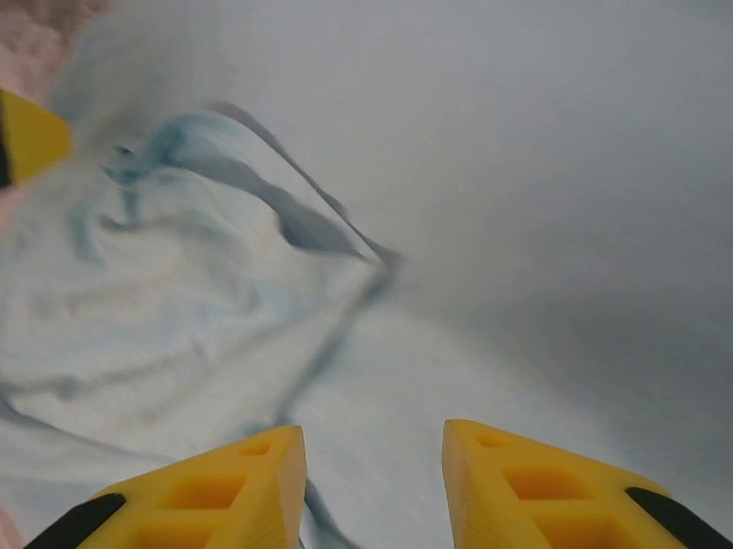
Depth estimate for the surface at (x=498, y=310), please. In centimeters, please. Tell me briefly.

Seen from the camera, the surface at (x=498, y=310) lies at a depth of 16.1 cm.

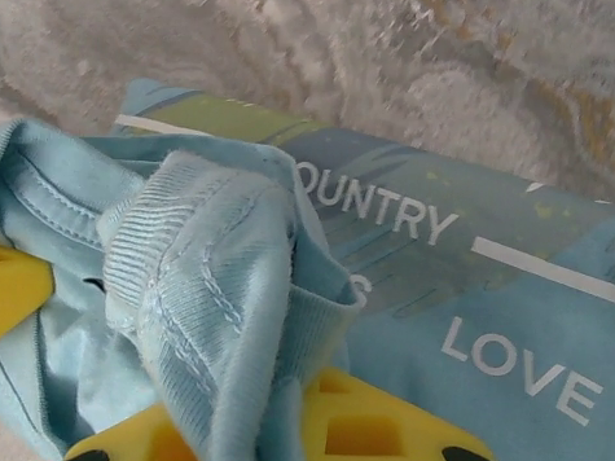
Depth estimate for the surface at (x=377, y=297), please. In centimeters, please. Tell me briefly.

Seen from the camera, the surface at (x=377, y=297) lies at a depth of 16.7 cm.

